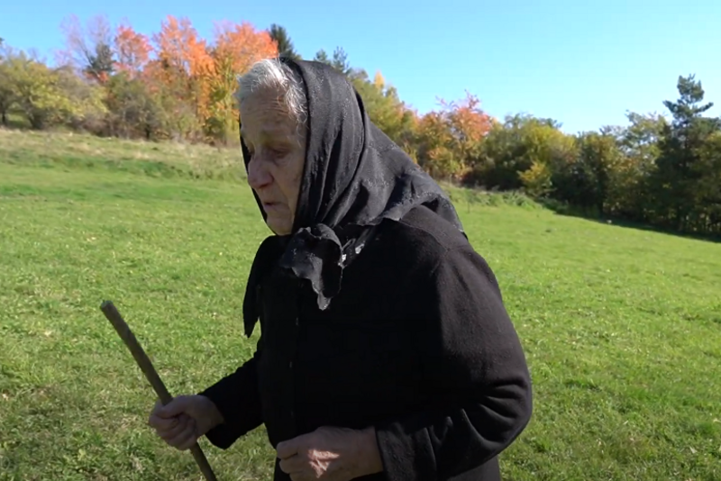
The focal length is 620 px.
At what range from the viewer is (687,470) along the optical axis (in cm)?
473

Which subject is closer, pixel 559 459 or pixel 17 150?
pixel 559 459

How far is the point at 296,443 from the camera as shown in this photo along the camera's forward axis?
1.45 metres

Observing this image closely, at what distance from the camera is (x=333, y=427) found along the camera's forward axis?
1.49 m

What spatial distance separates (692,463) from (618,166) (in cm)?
4420

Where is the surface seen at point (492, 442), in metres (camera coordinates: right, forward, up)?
(0.30, 1.42, -0.46)

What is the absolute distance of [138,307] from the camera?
25.3 feet

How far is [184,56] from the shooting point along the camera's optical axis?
47.2 metres

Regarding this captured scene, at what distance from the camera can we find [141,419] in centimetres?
458

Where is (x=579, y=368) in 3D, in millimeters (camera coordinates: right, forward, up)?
(2525, 7137, -1478)

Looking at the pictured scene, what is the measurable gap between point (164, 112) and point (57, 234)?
27.4 metres

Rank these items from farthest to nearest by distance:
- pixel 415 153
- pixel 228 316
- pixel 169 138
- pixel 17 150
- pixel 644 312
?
1. pixel 415 153
2. pixel 169 138
3. pixel 17 150
4. pixel 644 312
5. pixel 228 316

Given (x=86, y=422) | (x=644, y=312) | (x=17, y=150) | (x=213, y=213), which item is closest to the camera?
(x=86, y=422)

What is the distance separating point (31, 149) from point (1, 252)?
1771cm

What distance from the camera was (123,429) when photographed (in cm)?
441

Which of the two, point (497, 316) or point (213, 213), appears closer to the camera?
point (497, 316)

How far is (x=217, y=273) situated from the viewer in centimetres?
1019

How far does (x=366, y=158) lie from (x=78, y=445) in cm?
357

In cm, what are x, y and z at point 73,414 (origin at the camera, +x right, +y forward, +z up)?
(-210, 453, -127)

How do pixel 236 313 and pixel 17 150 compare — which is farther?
pixel 17 150

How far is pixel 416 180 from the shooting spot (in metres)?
1.56

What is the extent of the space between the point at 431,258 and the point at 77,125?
38.5 meters

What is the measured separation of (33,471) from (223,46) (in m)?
48.3
